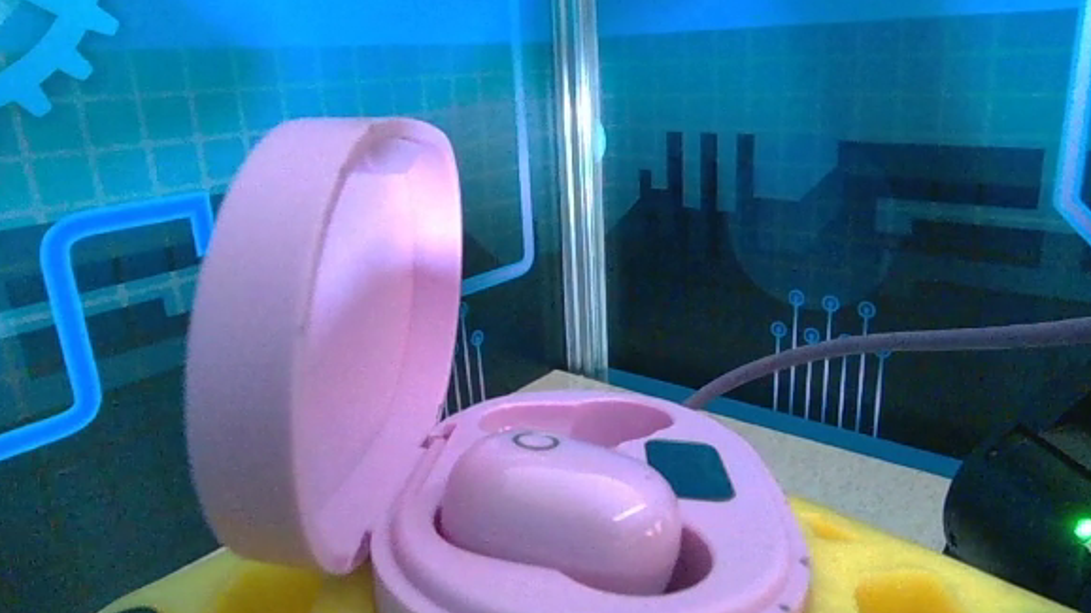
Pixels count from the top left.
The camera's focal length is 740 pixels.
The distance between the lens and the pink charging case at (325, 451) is 7 centimetres.
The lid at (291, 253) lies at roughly 5 centimetres from the camera.
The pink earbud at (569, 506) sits 6 centimetres from the camera.
